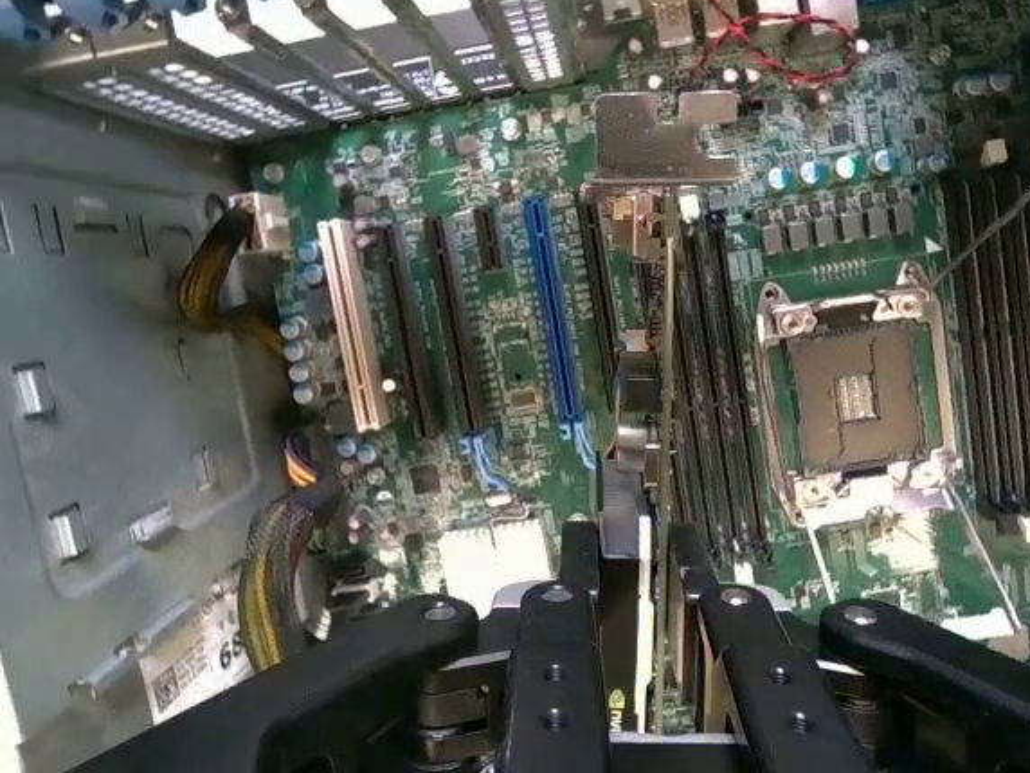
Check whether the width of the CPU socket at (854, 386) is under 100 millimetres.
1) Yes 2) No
1)
